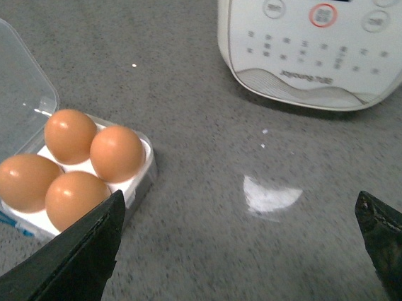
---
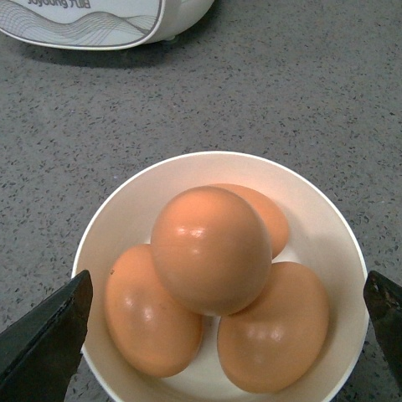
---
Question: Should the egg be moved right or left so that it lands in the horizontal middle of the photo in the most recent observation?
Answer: left

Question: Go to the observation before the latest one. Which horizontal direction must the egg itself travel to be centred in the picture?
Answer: right

